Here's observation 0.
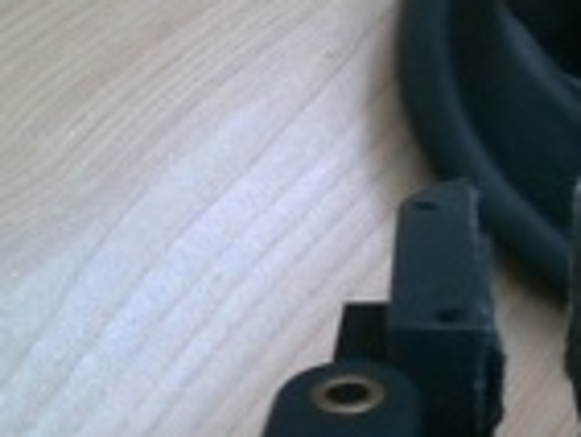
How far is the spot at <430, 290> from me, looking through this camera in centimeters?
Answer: 8.4 cm.
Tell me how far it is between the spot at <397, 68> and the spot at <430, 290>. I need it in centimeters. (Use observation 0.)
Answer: 15.6 cm.
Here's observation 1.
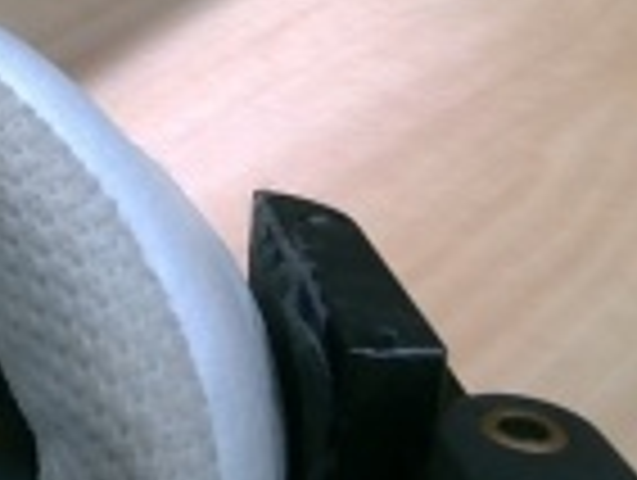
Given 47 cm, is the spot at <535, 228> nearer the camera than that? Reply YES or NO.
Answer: YES.
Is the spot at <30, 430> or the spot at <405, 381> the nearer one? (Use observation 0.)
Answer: The spot at <405, 381>.
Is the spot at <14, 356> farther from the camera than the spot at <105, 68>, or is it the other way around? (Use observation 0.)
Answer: The spot at <105, 68>.
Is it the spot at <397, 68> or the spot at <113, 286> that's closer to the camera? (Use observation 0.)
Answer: The spot at <113, 286>.
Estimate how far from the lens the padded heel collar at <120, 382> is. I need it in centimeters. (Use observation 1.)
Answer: 6.7 cm.
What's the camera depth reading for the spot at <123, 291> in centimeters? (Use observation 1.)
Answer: 6.9 cm.
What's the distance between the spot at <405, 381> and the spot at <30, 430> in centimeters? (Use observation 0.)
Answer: 11.8 cm.
